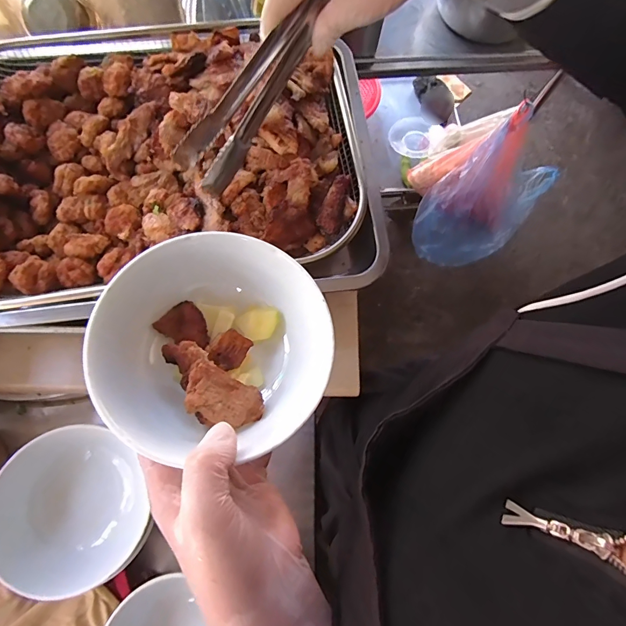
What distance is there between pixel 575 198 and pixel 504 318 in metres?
1.670

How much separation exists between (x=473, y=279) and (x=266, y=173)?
1229 millimetres

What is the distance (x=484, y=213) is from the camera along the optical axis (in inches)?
39.32

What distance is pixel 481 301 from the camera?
1403 millimetres

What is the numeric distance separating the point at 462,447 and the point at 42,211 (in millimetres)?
397

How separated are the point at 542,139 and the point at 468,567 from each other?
174.2 centimetres

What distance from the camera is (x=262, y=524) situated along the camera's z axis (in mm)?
231

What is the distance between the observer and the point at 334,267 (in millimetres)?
395

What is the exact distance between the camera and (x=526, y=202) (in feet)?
3.316

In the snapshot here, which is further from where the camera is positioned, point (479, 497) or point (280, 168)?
point (280, 168)

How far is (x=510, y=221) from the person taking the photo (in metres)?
1.052

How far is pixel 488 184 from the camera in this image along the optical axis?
0.947 m

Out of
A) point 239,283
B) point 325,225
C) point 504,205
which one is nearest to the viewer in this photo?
point 239,283

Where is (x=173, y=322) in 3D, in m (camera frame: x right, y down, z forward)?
(-0.101, 0.007, 0.279)

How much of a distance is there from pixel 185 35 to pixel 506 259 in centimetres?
133.4

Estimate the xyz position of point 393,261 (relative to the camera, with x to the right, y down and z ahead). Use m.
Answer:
(0.290, -0.187, 1.388)

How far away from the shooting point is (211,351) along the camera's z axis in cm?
26.7

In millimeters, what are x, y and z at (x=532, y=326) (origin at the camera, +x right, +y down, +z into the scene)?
(129, 8, 229)

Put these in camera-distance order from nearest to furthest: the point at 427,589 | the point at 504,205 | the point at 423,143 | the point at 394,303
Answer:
1. the point at 427,589
2. the point at 504,205
3. the point at 423,143
4. the point at 394,303

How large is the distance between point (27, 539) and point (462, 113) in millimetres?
1831

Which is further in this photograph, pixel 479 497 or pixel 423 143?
pixel 423 143

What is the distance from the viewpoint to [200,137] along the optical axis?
352 millimetres

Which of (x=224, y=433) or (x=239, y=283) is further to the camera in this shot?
(x=239, y=283)
